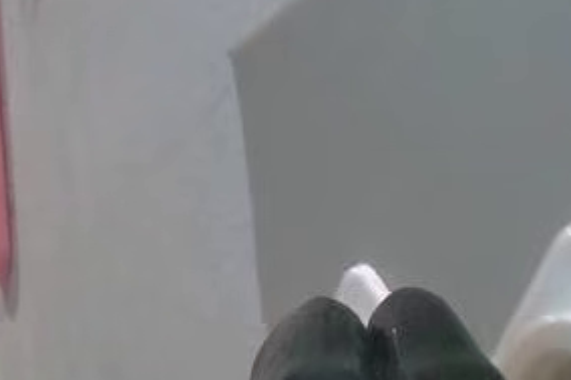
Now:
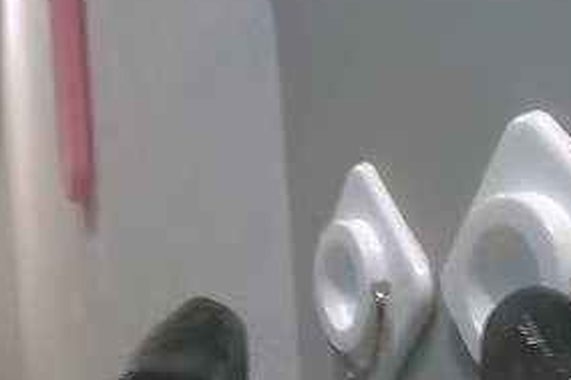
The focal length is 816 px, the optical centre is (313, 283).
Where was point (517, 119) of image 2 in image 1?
[569, 230]
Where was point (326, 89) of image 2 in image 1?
[309, 183]
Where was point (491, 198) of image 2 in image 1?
[546, 318]
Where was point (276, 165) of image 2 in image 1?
[245, 262]
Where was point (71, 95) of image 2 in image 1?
out of view
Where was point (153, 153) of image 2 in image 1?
[88, 239]
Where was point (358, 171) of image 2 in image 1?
[355, 274]
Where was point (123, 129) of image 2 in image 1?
[51, 212]
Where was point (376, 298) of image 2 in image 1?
out of view
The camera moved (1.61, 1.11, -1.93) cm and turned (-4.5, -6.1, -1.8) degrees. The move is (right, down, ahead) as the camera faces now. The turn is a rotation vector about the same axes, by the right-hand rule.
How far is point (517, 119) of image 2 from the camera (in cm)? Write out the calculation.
Same point in image 1: (569, 230)
Lens distortion: small
Without the rotation = (569, 230) rotated by (4.5, 6.1, 1.8) degrees = (673, 172)
Disparity in x = 673 − 517 = 156 px
Pixels from centre = 673 − 313 = 360 px
Depth = (focal length × move right − pixels from centre × move ahead) ÷ disparity = (816 × 1.61 − 360 × (-1.93)) ÷ 156 = (1313.76 − (-694.8)) ÷ 156 = 2008.56 ÷ 156 = 12.9 cm
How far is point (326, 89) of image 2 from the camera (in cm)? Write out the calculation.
Same point in image 1: (309, 183)
Lens distortion: small
Without the rotation = (309, 183) rotated by (4.5, 6.1, 1.8) degrees = (401, 118)
Disparity in x = 401 − 326 = 75 px
Pixels from centre = 401 − 313 = 88 px
Depth = (focal length × move right − pixels from centre × move ahead) ÷ disparity = (816 × 1.61 − 88 × (-1.93)) ÷ 75 = (1313.76 − (-169.84)) ÷ 75 = 1483.6 ÷ 75 = 19.8 cm
